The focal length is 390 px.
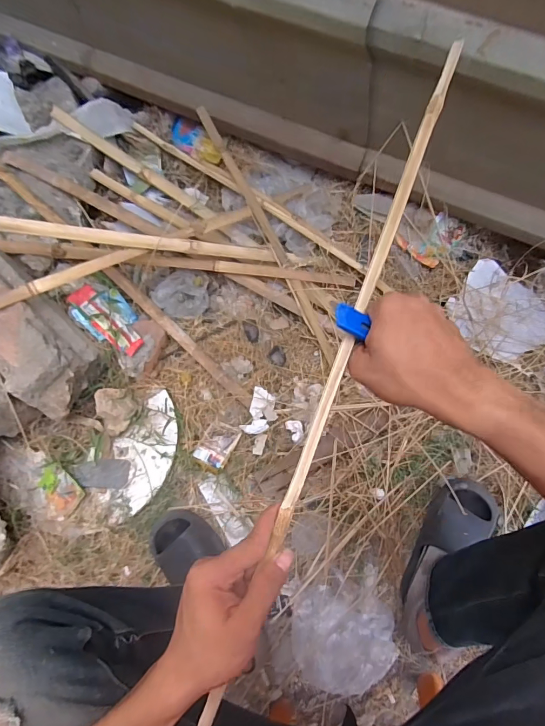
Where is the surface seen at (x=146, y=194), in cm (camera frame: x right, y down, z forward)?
(-28.4, -37.4, 104.0)

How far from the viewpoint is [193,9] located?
920mm

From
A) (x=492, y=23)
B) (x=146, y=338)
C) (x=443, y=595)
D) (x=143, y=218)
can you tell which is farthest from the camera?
(x=143, y=218)

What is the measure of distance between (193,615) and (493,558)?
38.8 cm

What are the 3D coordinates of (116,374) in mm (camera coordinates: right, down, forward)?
(-317, 40, 857)

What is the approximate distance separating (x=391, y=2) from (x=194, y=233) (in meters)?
0.509

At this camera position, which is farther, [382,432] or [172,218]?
[172,218]

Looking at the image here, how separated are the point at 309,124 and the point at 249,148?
17.4cm

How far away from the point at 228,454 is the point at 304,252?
476 mm

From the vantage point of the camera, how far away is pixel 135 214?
0.988 metres

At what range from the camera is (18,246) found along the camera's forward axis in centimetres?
93.1

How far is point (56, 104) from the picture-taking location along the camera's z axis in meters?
1.107

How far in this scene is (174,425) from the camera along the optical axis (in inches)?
33.08

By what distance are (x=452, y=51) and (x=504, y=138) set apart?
1.550 ft

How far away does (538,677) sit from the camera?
0.913 ft

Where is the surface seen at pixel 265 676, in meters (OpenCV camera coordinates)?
(-0.014, 0.595, 0.646)

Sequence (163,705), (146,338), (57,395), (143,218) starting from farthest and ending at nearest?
1. (143,218)
2. (146,338)
3. (57,395)
4. (163,705)

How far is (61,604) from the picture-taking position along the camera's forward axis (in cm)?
37.2

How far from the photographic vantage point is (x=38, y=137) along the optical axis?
1083 millimetres

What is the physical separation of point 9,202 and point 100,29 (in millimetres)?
460

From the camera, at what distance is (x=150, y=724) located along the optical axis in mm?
248

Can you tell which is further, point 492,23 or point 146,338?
point 146,338

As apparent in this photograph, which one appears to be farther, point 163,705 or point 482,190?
point 482,190
